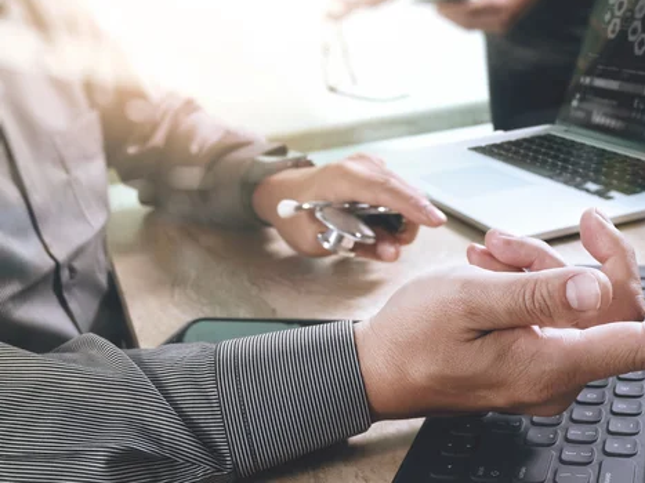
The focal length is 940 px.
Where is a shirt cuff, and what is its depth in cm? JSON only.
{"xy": [290, 393], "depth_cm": 47.7}
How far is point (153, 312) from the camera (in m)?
0.639
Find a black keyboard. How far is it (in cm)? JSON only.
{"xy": [586, 164], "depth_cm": 82.8}
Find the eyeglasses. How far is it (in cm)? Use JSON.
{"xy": [347, 69], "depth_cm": 124.9}
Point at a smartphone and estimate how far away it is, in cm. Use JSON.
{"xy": [234, 329], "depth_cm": 59.6}
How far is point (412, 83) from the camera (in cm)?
127.9
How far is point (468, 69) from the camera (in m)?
1.303
